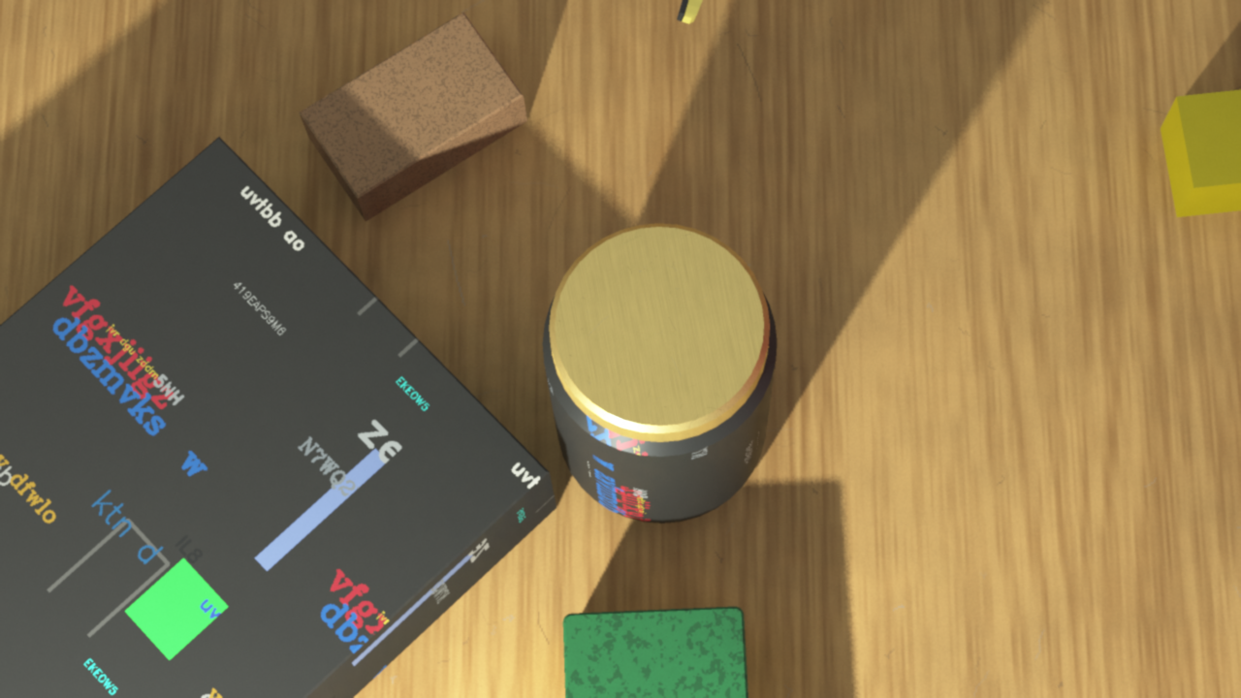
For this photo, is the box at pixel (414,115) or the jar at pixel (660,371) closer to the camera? the jar
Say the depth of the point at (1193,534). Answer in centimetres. 89.5 centimeters
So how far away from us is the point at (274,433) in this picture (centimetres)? 85.5 centimeters
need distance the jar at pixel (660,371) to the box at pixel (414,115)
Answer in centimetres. 19.2 centimeters
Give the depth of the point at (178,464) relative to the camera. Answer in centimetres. 85.3 centimeters
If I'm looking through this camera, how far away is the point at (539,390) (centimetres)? 91.8 centimeters
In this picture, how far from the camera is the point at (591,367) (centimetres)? 78.8 centimeters
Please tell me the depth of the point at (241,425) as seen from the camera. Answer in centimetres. 85.7 centimeters
